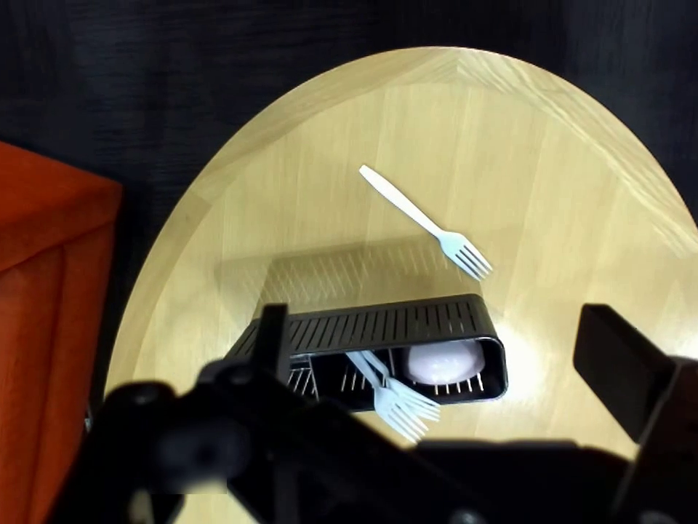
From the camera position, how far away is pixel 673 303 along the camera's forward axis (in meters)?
0.554

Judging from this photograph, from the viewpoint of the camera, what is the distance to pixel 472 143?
0.511m

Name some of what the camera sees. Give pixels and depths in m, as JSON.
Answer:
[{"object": "white fork", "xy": [425, 219], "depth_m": 0.537}, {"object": "table", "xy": [580, 181], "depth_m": 0.518}, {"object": "black utensil basket", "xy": [384, 324], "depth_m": 0.517}]

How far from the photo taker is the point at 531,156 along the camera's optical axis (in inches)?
20.14

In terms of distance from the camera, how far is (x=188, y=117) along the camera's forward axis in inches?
39.93

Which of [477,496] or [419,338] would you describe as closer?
[477,496]

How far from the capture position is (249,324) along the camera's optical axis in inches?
22.58

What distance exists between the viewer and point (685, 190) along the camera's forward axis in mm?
1044

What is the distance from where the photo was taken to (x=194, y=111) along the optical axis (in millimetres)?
1009

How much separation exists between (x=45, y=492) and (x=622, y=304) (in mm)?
1018

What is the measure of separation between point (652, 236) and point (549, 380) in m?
0.185

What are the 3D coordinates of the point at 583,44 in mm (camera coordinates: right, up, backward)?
(422, 393, -979)

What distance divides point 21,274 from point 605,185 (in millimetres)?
732

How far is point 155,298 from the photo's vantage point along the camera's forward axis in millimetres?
586

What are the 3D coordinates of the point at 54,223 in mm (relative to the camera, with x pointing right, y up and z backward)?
(-435, 57, -772)

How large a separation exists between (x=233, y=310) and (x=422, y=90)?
0.302 metres

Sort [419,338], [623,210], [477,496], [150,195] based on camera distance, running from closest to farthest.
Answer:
[477,496] → [419,338] → [623,210] → [150,195]

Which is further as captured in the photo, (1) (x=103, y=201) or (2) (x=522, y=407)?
(1) (x=103, y=201)
